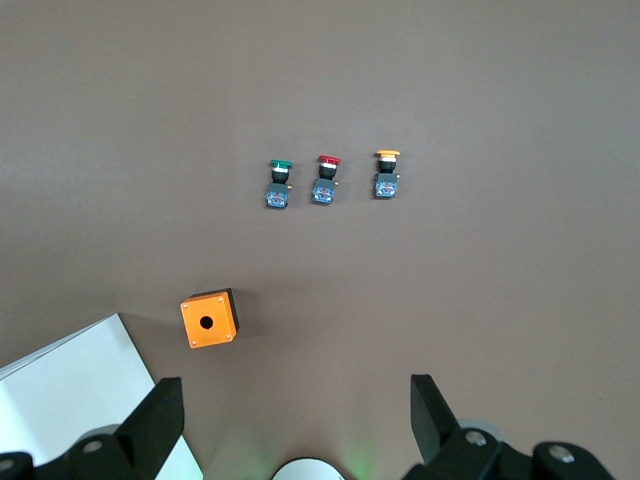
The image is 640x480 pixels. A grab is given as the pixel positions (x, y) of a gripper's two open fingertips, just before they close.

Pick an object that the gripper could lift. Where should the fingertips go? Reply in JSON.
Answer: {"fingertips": [[264, 182], [295, 185]]}

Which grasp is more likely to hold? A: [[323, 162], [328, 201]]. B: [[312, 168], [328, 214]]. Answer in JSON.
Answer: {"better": "B", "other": "too_narrow"}

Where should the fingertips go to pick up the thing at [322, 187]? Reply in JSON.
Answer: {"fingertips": [[311, 176], [341, 183]]}

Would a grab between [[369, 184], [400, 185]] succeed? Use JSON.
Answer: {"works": true}

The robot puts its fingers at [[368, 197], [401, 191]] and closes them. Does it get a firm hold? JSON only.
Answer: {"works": true}

